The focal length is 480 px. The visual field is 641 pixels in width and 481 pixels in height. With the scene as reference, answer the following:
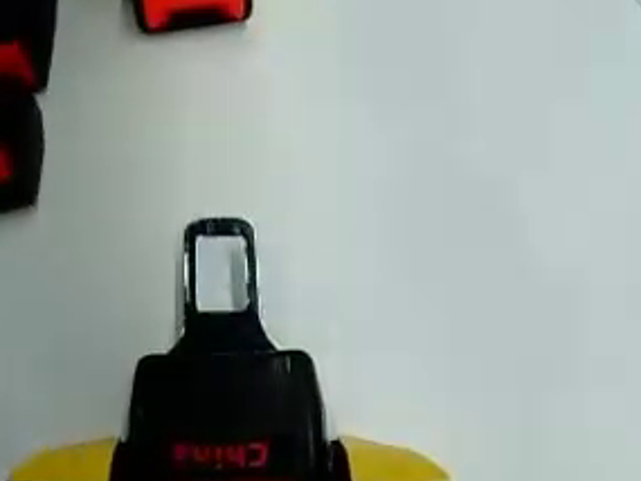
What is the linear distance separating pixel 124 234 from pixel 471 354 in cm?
12.5

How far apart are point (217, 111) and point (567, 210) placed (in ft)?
0.513

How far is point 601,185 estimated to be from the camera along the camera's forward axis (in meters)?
0.205

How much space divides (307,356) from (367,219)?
58 mm

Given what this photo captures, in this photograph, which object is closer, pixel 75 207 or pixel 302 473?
pixel 302 473

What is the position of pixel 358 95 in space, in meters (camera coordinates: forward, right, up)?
(0.195, 0.018, 0.061)

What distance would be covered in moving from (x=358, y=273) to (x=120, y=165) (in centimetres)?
9.3

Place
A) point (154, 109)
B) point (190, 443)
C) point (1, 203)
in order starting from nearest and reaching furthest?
point (190, 443) → point (1, 203) → point (154, 109)

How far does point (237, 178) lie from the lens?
16.7 centimetres

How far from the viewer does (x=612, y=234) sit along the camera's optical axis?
0.635 ft

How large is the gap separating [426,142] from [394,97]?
25 millimetres

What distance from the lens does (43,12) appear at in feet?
0.528

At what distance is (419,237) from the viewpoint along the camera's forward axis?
17.1 cm

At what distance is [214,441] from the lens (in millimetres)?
110

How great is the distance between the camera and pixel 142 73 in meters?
0.182

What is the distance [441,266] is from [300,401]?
0.074m

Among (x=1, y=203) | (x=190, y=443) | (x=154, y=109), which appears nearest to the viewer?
(x=190, y=443)

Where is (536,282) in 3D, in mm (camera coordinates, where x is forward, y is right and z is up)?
(173, 86, -16)

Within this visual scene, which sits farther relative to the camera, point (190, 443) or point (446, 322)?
point (446, 322)

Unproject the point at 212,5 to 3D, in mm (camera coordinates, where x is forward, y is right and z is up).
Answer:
(186, -42, 102)

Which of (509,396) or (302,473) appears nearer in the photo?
(302,473)

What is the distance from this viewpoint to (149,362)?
124 millimetres

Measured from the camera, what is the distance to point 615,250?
190mm
